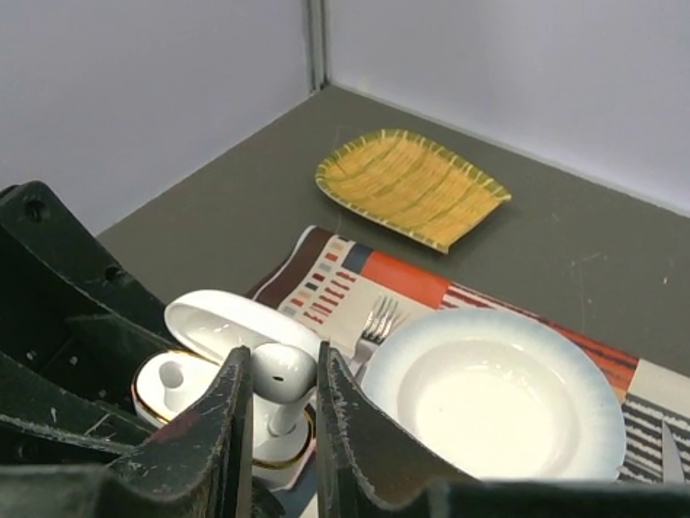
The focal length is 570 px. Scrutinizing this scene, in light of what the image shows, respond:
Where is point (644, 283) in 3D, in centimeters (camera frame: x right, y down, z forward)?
(31.4, 2.6, 61.9)

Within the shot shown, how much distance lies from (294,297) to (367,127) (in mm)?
347

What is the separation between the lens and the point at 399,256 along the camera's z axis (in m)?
0.646

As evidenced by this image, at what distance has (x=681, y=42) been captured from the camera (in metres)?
0.629

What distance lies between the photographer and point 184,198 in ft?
2.407

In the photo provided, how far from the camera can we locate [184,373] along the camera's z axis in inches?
6.44

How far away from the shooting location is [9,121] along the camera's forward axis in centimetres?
59.0

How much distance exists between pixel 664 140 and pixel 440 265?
30.9 cm

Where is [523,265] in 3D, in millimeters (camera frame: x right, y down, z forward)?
(195, 8, 640)

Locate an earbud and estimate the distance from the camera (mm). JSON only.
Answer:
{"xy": [284, 365], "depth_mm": 145}

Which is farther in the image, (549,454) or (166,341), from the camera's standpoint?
(549,454)

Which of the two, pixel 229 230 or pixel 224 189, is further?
pixel 224 189

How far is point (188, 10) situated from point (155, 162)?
198 millimetres

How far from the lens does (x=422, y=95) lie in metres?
0.874

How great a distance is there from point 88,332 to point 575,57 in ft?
2.241

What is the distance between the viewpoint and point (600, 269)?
2.080 ft

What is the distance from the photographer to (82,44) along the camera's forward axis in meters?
0.623

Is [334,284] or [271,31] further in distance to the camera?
[271,31]
